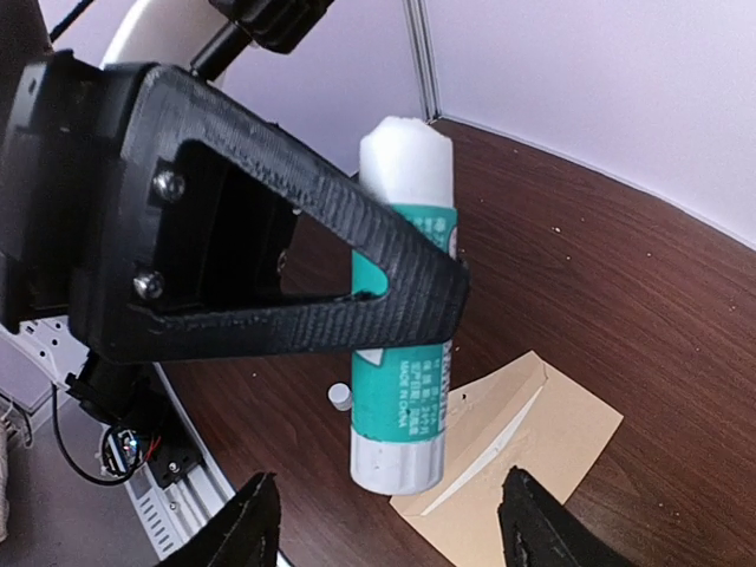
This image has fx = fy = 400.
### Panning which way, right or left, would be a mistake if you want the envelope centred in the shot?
left

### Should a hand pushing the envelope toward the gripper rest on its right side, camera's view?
yes

